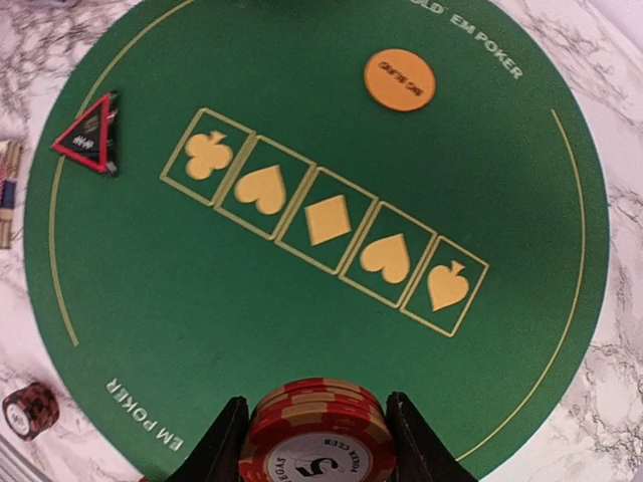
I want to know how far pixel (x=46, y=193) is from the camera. It's about 0.217 m away.
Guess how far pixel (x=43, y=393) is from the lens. Close to 0.205 m.
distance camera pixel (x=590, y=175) Depth: 0.222 m.
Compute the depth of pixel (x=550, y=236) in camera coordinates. Somewhere near 0.219 m.
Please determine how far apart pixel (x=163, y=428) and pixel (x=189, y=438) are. Approximately 0.021 m.
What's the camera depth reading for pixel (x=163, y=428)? 0.212 m, roughly.
